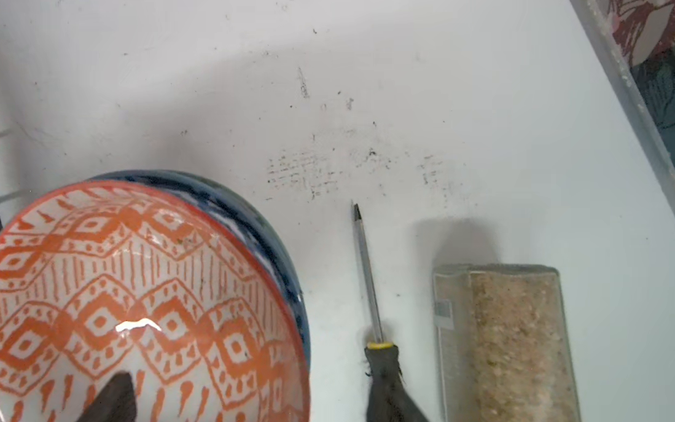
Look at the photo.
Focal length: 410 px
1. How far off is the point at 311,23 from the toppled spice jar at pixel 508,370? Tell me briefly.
roughly 218 millimetres
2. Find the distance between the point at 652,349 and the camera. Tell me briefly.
307 millimetres from the camera.
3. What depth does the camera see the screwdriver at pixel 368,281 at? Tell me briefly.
Somewhere near 260 millimetres.
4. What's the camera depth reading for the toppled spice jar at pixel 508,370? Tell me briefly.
About 224 millimetres from the camera.
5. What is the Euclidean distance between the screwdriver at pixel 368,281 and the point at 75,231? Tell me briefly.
Best guess: 167 millimetres.
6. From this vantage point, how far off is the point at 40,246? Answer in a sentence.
I'd say 130 millimetres.
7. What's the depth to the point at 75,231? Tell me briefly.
Roughly 141 millimetres from the viewpoint.
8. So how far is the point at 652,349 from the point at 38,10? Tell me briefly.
About 434 millimetres.
